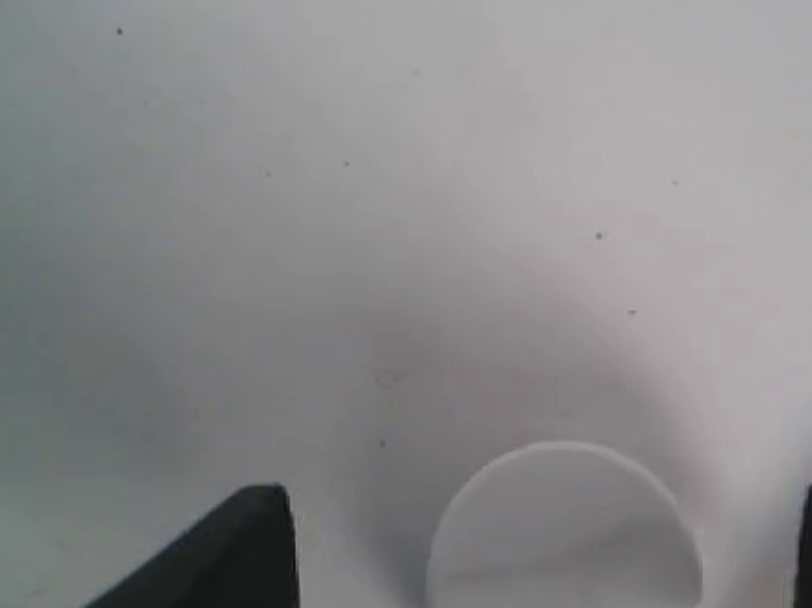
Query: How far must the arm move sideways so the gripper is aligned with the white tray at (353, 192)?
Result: left 3.6 centimeters
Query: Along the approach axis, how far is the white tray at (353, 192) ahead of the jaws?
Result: 6.7 centimeters
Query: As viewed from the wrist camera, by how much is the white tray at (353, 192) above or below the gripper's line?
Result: up 3.2 centimeters
